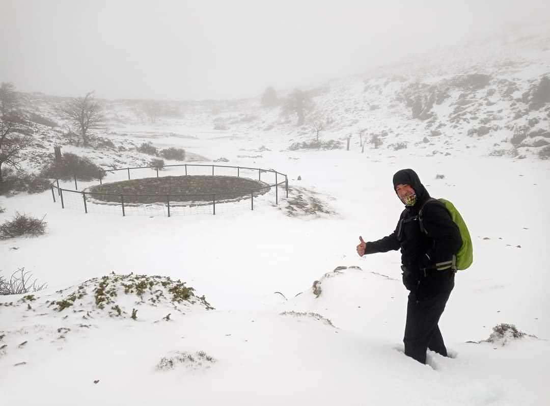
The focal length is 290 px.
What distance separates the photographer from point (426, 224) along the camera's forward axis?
265 cm

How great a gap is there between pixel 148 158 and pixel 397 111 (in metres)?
40.5

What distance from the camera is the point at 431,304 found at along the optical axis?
2.83 metres

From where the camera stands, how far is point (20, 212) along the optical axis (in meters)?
12.1

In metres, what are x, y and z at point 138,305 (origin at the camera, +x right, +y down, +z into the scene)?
(-1.91, 1.43, 4.03)

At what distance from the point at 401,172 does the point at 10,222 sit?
1258 centimetres

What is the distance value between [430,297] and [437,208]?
0.90 metres

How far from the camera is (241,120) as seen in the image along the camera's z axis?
71750mm

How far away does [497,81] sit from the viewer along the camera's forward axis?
42.0 m

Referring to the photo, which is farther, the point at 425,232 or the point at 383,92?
the point at 383,92

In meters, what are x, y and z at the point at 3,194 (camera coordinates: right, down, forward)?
(-13.51, -0.43, 14.37)

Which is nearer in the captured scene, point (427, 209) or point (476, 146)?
point (427, 209)

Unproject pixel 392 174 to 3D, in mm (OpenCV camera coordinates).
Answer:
(9721, -2320, 23875)

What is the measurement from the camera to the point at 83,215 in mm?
11766

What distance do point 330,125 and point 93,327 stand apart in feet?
172

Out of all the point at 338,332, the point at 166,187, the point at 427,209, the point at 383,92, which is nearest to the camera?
the point at 427,209

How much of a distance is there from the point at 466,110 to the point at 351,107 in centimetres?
2238

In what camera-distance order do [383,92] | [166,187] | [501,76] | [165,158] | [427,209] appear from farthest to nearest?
[383,92]
[501,76]
[165,158]
[166,187]
[427,209]

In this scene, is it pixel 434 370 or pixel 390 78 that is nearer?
pixel 434 370

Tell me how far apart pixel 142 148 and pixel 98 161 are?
24.3 ft

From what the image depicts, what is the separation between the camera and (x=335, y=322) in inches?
199

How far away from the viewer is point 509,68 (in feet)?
153

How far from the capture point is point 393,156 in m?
30.3
